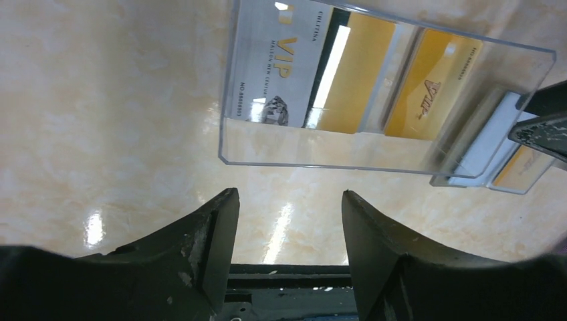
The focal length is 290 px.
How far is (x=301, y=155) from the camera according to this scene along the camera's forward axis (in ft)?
0.824

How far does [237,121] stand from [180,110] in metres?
0.041

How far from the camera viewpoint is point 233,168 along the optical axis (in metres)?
0.243

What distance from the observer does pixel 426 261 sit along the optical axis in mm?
59

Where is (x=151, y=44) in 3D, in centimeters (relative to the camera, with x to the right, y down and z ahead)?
(-8.7, -7.4, 18.2)

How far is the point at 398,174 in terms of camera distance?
0.287m

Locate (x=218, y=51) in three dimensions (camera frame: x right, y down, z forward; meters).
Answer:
(-0.046, -0.073, 0.193)

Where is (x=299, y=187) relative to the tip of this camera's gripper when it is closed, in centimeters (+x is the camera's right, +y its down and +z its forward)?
(1.0, 0.6, 12.0)

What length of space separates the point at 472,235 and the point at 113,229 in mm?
413

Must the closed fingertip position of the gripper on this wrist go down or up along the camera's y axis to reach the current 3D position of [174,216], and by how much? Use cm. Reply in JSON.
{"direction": "down", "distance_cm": 3.0}

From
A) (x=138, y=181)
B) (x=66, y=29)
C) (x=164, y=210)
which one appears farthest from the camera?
(x=164, y=210)

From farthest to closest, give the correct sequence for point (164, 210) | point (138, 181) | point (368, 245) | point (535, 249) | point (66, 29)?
point (535, 249) → point (164, 210) → point (138, 181) → point (66, 29) → point (368, 245)

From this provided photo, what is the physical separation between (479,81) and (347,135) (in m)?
0.125

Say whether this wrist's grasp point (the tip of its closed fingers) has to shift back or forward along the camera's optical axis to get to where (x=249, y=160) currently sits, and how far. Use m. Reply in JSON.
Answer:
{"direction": "forward", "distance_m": 0.093}

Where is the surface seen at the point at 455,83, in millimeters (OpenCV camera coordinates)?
(142, -66, 244)

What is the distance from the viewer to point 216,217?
0.347 ft

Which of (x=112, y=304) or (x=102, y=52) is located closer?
(x=112, y=304)

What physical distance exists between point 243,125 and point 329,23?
0.314 ft

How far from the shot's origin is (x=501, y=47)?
0.772 ft

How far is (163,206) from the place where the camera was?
9.79 inches

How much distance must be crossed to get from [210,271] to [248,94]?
0.469 ft

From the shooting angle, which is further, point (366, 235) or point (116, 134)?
point (116, 134)

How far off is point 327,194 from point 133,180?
0.563 feet

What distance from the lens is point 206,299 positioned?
9.5 cm

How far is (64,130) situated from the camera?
7.79 inches

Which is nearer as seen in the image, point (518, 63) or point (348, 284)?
point (518, 63)

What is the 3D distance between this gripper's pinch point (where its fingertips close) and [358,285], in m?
0.056
